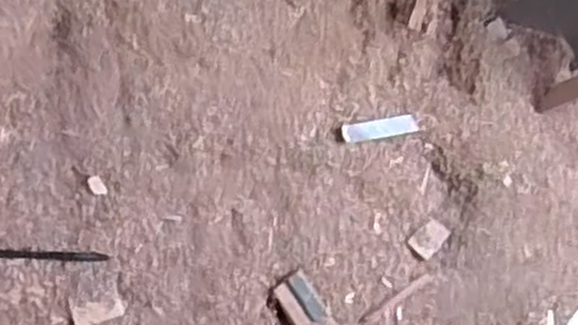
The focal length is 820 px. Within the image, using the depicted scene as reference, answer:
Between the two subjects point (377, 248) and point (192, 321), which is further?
point (377, 248)

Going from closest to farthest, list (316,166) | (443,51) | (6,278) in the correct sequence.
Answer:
1. (6,278)
2. (316,166)
3. (443,51)

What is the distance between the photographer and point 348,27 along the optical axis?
994 mm

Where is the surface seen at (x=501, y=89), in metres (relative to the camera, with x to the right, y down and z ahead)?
(0.268, -0.092, 1.024)

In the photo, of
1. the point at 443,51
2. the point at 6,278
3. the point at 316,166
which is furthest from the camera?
the point at 443,51

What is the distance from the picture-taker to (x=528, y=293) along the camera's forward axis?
106.5 cm

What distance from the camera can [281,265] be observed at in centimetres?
88.5

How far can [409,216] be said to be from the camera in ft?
3.245

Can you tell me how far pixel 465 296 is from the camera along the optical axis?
3.305ft

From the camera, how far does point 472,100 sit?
101.4 cm

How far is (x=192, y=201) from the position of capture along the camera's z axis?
0.874 metres

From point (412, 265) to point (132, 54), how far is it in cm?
41.0

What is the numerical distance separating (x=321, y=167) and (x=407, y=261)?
164 millimetres

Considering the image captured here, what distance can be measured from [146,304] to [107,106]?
0.678 ft

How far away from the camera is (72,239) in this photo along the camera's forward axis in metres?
0.831

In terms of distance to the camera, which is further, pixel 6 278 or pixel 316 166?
pixel 316 166

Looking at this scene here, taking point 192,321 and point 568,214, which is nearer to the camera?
point 192,321

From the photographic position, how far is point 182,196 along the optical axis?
0.870m

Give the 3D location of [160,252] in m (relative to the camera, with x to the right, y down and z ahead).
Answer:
(-0.133, 0.094, 0.852)

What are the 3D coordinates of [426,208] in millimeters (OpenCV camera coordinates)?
(170, 57, 1007)

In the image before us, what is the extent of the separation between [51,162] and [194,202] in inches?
5.92

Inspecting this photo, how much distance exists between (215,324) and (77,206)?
0.186m

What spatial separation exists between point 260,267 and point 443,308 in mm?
257
